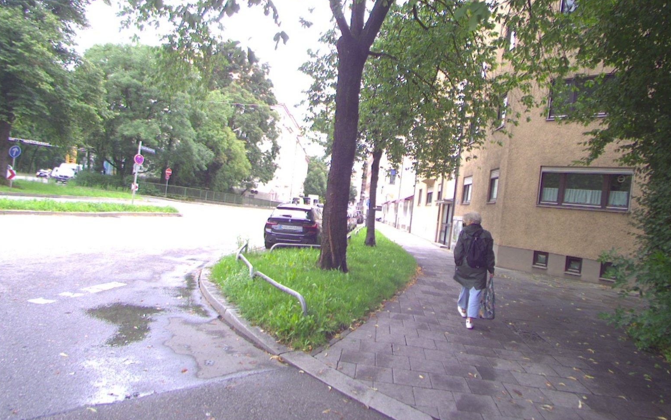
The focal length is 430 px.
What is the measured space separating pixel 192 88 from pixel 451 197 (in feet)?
52.1

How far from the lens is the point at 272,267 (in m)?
7.77

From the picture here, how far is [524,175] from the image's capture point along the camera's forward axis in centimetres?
1439

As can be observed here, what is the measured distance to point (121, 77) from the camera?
38.8m

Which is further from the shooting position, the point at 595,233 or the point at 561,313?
the point at 595,233

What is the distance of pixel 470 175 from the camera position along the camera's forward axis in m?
19.7

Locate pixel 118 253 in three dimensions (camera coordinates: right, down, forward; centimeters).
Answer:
(-451, 87, 909)

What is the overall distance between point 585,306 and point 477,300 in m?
4.22

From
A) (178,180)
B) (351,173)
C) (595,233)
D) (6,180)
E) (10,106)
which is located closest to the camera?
(351,173)

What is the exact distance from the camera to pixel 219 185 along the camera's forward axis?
57188 mm

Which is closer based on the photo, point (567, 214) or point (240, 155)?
point (567, 214)

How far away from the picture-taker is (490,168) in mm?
16750

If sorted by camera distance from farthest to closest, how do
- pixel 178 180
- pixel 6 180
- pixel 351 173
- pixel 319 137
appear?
pixel 178 180 > pixel 6 180 > pixel 319 137 > pixel 351 173

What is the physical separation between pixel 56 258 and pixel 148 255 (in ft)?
6.31

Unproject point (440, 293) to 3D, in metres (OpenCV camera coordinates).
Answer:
(2.06, 1.56, 8.29)

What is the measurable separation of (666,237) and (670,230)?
33 centimetres

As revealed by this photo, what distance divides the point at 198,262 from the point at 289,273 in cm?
329

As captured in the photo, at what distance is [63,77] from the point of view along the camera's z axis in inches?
981

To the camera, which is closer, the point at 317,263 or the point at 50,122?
the point at 317,263

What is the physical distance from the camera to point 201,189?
176ft

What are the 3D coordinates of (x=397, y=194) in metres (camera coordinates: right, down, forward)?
(7.54, -1.85, 51.37)

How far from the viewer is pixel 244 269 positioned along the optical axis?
7.23 m

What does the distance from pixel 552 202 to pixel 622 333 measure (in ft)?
25.8
